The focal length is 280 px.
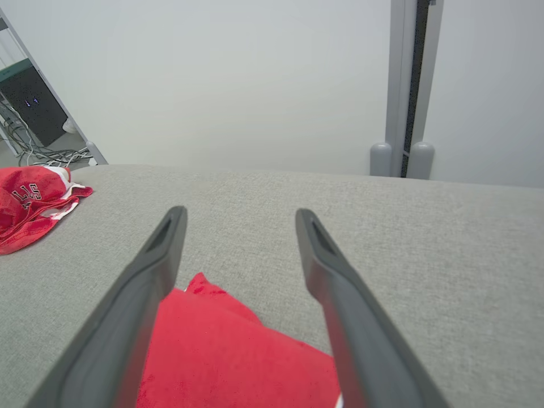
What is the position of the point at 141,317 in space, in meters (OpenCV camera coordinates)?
(-0.031, 0.027, 0.064)

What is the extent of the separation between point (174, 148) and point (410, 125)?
0.618m

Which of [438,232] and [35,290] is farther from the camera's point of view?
[35,290]

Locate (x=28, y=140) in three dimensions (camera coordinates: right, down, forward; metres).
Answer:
(-1.630, -0.429, 1.677)

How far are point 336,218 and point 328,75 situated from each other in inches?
13.46

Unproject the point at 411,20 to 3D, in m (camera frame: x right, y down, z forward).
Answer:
(0.208, -0.275, 0.422)

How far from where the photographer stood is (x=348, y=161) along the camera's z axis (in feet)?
2.026

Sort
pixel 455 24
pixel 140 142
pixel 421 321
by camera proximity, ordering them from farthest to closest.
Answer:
pixel 140 142 → pixel 455 24 → pixel 421 321

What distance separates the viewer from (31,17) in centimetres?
66.4

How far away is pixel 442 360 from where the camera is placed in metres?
0.167

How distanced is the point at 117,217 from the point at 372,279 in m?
0.306

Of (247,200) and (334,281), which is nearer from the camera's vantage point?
(334,281)

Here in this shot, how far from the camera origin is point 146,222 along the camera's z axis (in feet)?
1.047

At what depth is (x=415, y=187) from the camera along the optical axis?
30.1 centimetres

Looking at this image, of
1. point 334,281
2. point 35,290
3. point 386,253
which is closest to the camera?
point 334,281

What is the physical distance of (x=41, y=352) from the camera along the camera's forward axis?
0.698 ft

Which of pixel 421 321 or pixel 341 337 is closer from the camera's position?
pixel 341 337

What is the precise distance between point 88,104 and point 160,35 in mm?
431

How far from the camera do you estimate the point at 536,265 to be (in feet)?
0.670

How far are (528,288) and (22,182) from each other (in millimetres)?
548

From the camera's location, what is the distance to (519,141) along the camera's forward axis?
478mm

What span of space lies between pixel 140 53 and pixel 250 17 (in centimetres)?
30.8

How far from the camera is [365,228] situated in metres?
0.257
